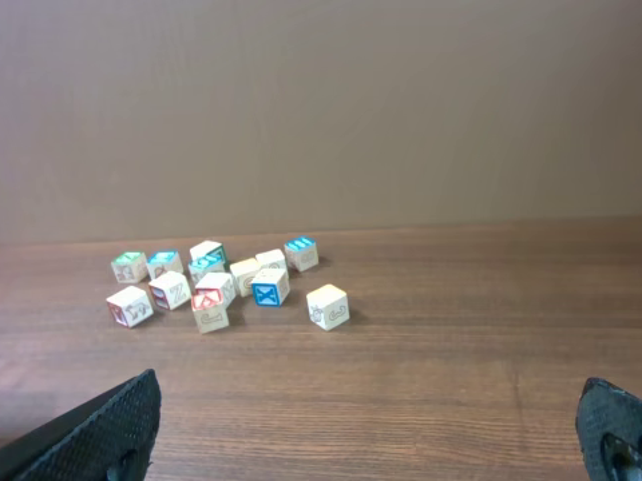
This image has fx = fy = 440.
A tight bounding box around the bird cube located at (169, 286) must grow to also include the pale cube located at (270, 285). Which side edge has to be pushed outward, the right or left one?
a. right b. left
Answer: a. right
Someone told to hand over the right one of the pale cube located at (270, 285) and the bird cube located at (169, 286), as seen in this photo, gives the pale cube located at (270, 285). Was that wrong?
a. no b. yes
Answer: a. no
